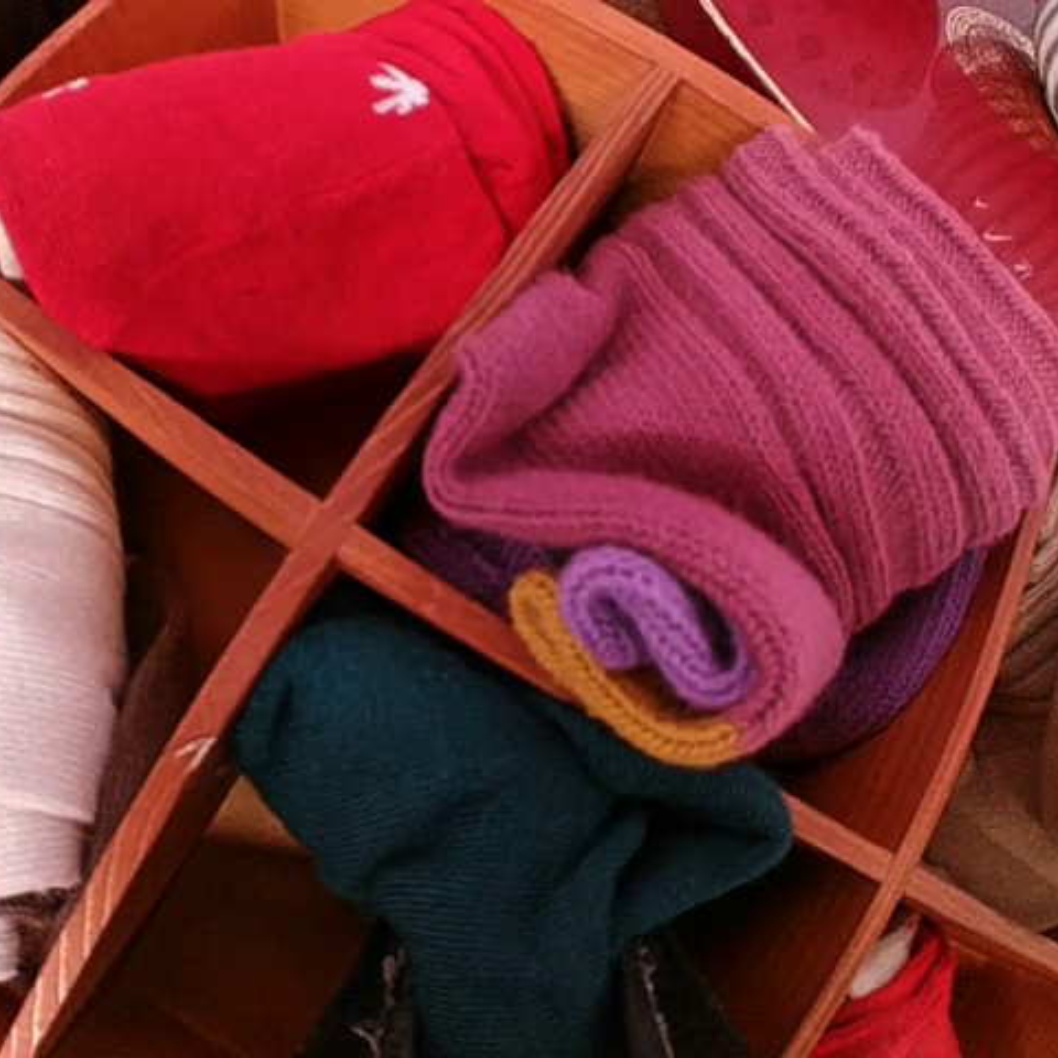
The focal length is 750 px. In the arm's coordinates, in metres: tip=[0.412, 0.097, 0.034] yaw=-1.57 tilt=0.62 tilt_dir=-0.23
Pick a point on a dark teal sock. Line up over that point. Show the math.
Dark teal sock: pixel (501, 814)
Where the gripper would land: (522, 926)
Offset right in the image ≈ -0.006 m
Offset up in the image ≈ 0.021 m
Image right, in the arm's axes = (cos(yaw), sin(yaw)) = (cos(-1.57), sin(-1.57)) = (0.001, -1.000)
Image up, in the arm's axes = (-sin(yaw), cos(yaw)) = (1.000, 0.001)
Move = offset right · image right + offset up · image up = -0.006 · (0.001, -1.000) + 0.021 · (1.000, 0.001) = (0.021, 0.006) m
Target = tip + move = (0.412, 0.097) + (0.021, 0.006) = (0.433, 0.103) m
Distance to move = √(0.021² + 0.006²) = 0.022 m
Lined up before the move (within 0.02 m)? 0.022 ≥ 0.02, so no
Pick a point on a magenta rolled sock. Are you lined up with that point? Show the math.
Magenta rolled sock: pixel (787, 417)
Where the gripper would land: (522, 926)
Offset right in the image ≈ 0.026 m
Offset up in the image ≈ 0.062 m
Image right, in the arm's axes = (cos(yaw), sin(yaw)) = (cos(-1.57), sin(-1.57)) = (0.001, -1.000)
Image up, in the arm's axes = (-sin(yaw), cos(yaw)) = (1.000, 0.001)
Move = offset right · image right + offset up · image up = 0.026 · (0.001, -1.000) + 0.062 · (1.000, 0.001) = (0.062, -0.026) m
Target = tip + move = (0.412, 0.097) + (0.062, -0.026) = (0.474, 0.071) m
Distance to move = √(0.062² + (-0.026)²) = 0.067 m
Lined up (within 0.02 m)? 0.067 ≥ 0.02, so no
